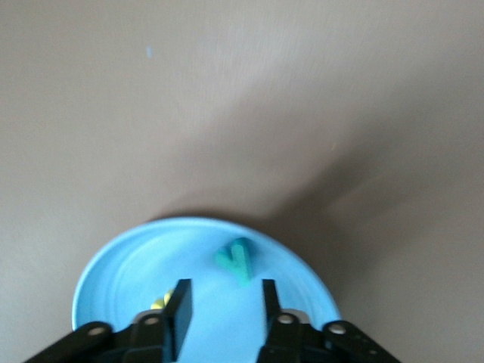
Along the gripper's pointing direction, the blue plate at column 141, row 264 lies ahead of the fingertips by 0.052 metres.
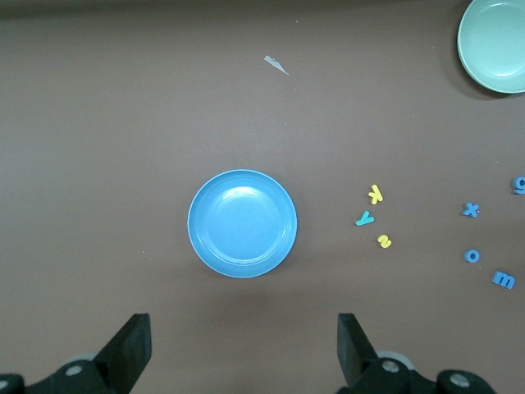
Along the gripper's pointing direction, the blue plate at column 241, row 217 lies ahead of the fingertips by 0.430 metres.
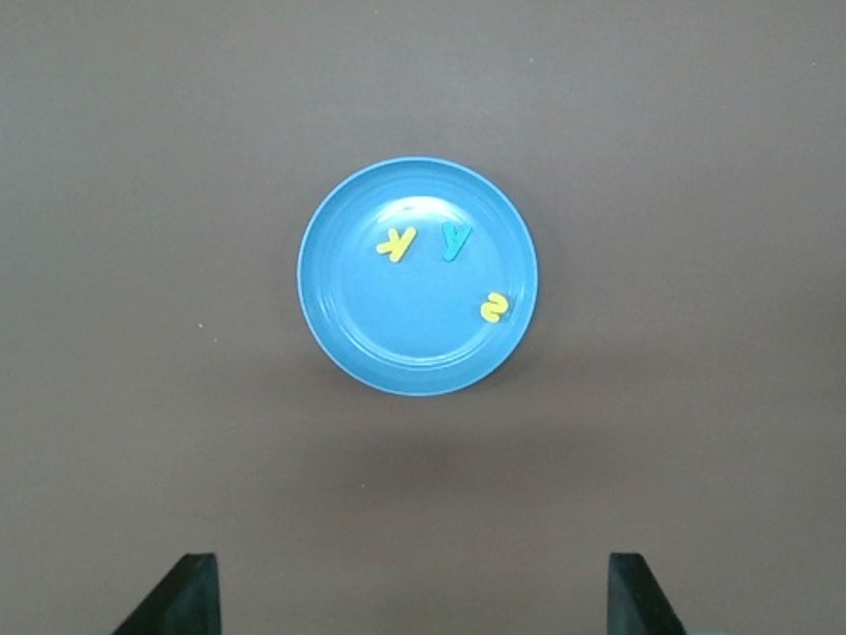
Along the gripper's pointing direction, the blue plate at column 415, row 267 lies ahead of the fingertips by 0.404 metres.
